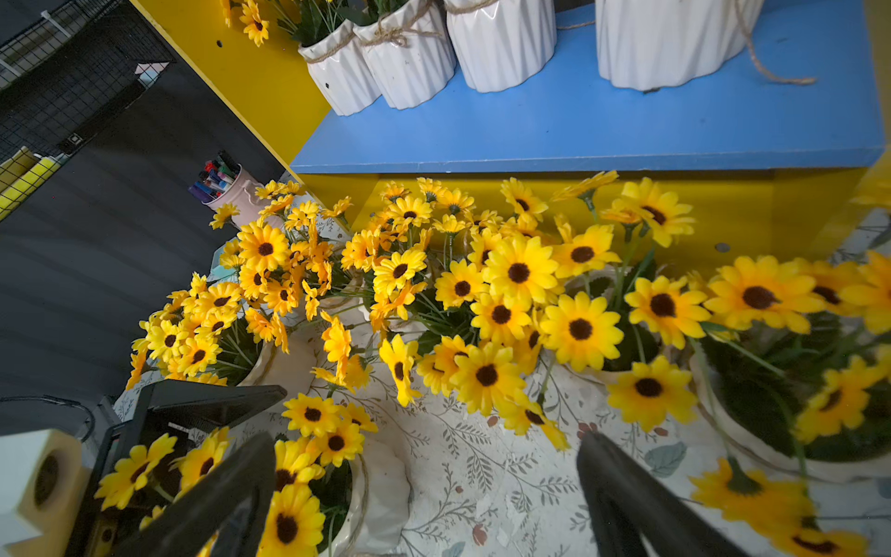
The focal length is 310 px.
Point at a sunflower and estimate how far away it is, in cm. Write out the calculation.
Position in the image: (762, 291)
Endpoints: (764, 321), (767, 256)
Span in the image = √((767 − 764)² + (321 − 256)²) = 65 px
Real span ≈ 2.9 cm
Distance from the camera = focal length × real span / span in the image = 310 × 2.9 / 65 = 13.8 cm
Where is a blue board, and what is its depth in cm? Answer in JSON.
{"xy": [731, 120], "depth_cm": 18.3}
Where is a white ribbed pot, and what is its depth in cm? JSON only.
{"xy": [663, 41], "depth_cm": 19.5}
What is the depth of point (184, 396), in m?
0.21
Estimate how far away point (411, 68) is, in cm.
32.6
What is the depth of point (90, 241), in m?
0.54
